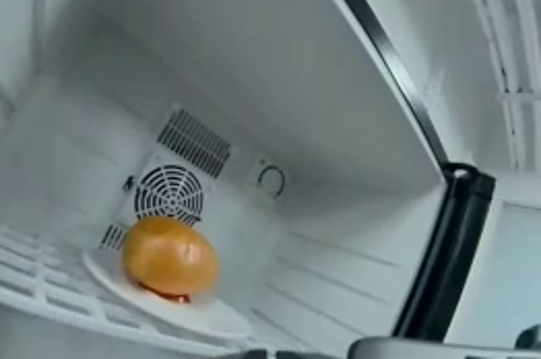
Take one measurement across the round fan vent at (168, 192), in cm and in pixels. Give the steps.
Physical size ≈ 7.6 cm
Edge pixels: (137, 189), (203, 197)
Size in the image = sqrt((203 - 137)^2 + (197 - 189)^2) = 66 px
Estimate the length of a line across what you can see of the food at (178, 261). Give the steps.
Physical size ≈ 8.2 cm
Edge pixels: (126, 236), (215, 280)
Size in the image = sqrt((215 - 126)^2 + (280 - 236)^2) = 99 px
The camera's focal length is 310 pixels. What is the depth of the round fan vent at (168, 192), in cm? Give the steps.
Depth = focal length * physical size / size in the image = 310 * 7.6 / 66 = 35.7 cm
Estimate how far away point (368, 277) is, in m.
0.335
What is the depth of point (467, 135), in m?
2.258
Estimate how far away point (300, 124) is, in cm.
34.2
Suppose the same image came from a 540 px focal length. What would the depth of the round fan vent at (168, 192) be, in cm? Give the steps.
Depth = focal length * physical size / size in the image = 540 * 7.6 / 66 = 62.2 cm
